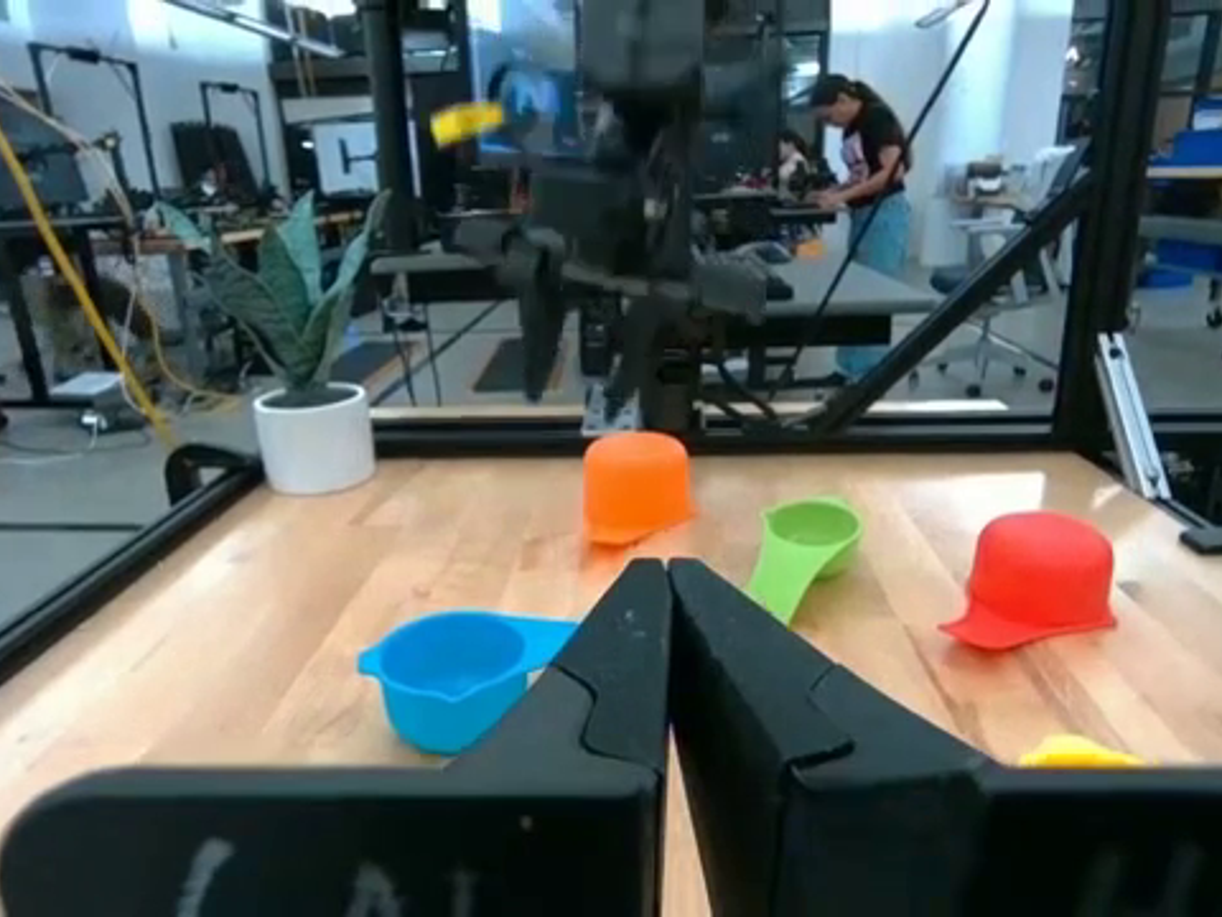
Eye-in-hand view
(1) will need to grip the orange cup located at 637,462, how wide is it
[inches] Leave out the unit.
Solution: 2.9
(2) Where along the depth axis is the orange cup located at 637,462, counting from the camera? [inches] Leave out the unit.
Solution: 23.0
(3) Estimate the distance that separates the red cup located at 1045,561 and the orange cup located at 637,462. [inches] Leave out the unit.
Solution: 10.2
